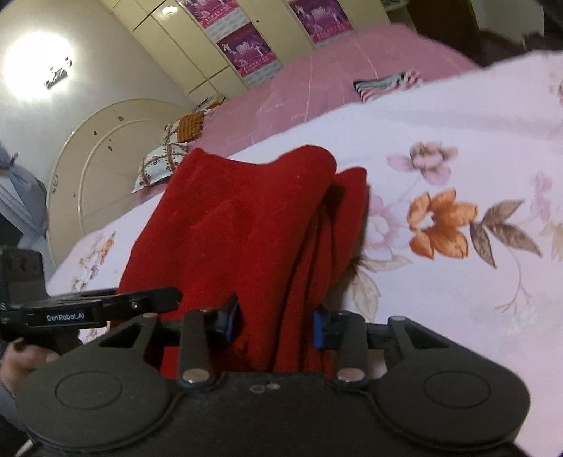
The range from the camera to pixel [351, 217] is 155 millimeters.
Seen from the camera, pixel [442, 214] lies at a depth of 151 millimeters.
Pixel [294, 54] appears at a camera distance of 1873 millimeters.
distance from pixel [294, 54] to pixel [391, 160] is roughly 2286 millimeters
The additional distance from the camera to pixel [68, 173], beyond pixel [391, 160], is 942 millimeters.
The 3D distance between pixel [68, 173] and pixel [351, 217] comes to 1654 millimeters.
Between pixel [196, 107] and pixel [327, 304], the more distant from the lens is pixel [196, 107].
